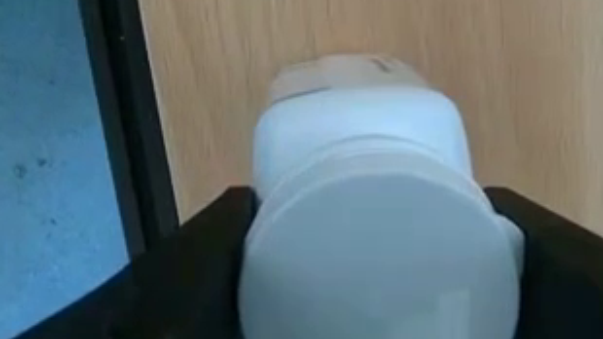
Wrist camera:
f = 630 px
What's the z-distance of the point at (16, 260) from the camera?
113.9 cm
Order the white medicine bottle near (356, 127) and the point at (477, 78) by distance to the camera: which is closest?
the white medicine bottle near (356, 127)
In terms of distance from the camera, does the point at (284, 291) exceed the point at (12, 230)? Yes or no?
no
